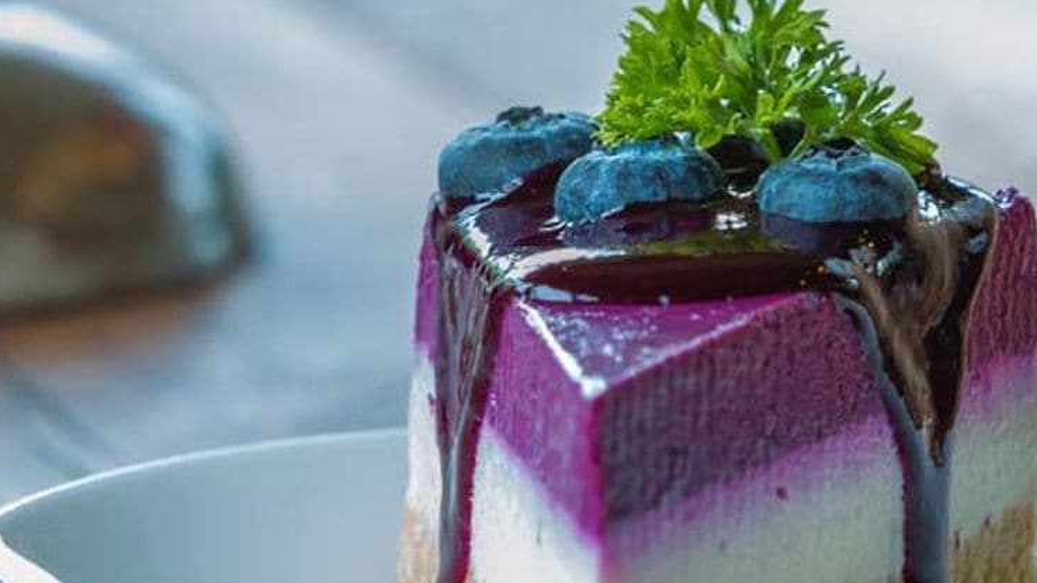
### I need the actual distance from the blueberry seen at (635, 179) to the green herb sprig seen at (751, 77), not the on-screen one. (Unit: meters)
Approximately 0.025 m.

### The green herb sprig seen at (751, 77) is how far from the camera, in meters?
The green herb sprig seen at (751, 77) sits about 0.525 m away.

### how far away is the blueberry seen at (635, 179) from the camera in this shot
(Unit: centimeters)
The blueberry seen at (635, 179) sits about 50.5 cm away.

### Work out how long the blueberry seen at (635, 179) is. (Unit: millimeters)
Around 15 mm, longest side.

